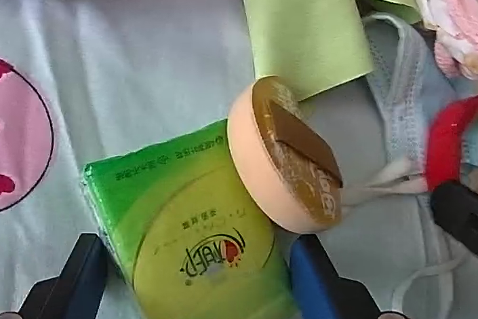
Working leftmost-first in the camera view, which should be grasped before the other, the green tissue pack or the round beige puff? The green tissue pack.
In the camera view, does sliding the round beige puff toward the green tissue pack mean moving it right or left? Left.
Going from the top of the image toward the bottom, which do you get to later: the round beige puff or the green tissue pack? The green tissue pack.
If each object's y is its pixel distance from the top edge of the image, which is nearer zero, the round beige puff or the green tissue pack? The round beige puff.
